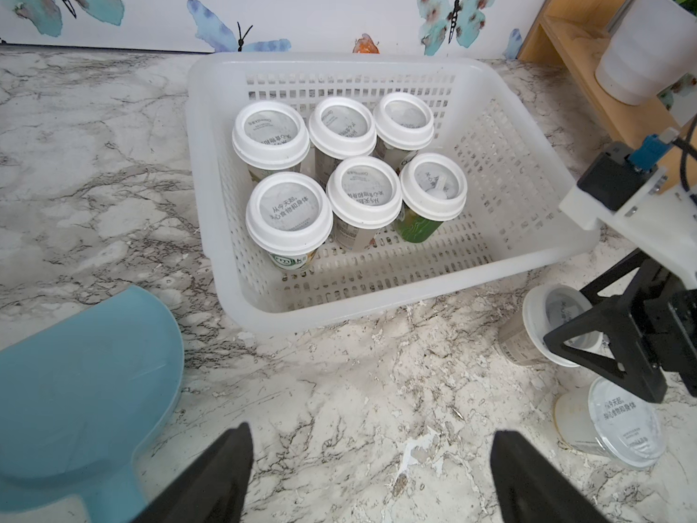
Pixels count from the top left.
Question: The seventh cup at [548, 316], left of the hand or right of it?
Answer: Right!

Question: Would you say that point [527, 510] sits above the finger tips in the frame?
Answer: No.

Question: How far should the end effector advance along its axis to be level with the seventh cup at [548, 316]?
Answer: Looks like 0.167 m.

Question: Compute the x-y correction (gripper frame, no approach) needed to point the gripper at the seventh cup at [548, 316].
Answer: Move 0.158 m right and 0.074 m down.

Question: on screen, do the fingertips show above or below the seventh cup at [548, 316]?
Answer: The fingertips appear below the seventh cup at [548, 316] in the photo.

